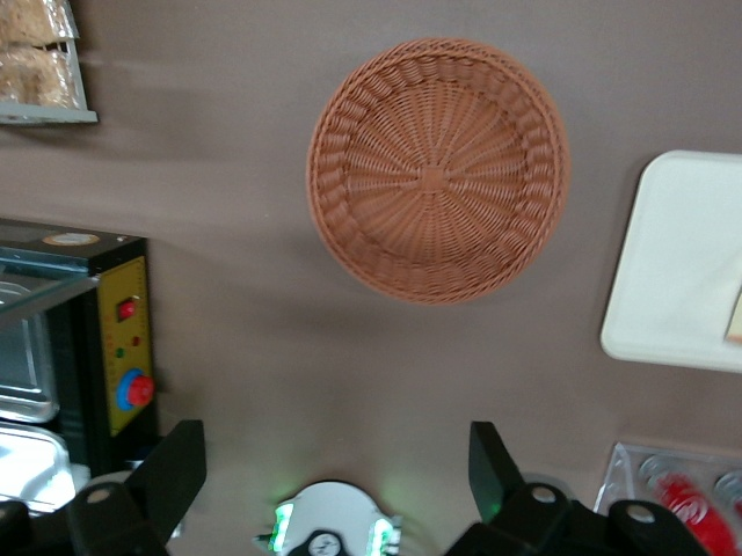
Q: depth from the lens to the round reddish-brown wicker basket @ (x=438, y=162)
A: about 0.540 m
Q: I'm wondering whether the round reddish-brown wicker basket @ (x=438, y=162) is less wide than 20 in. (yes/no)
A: yes
